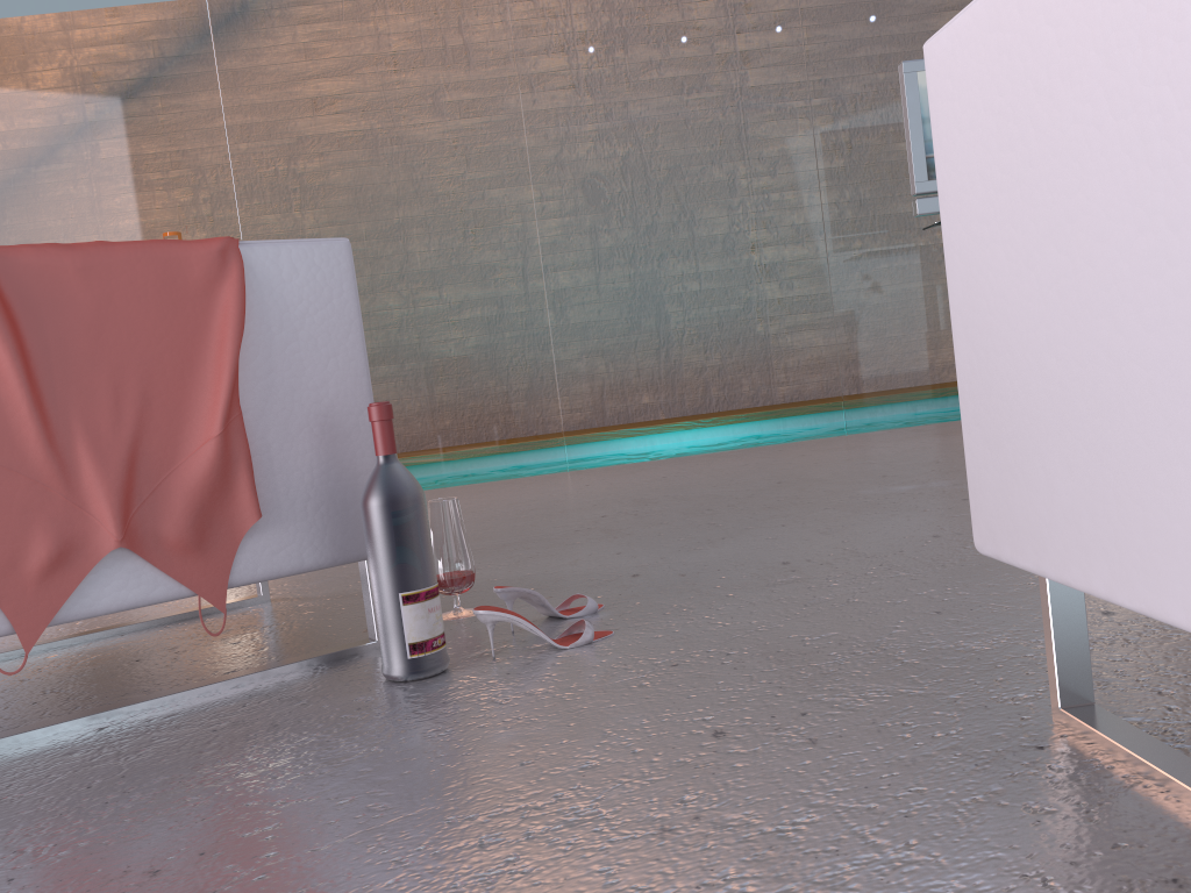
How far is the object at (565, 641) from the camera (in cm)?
169.6
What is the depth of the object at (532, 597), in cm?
189.1
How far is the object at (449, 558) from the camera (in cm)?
203.4
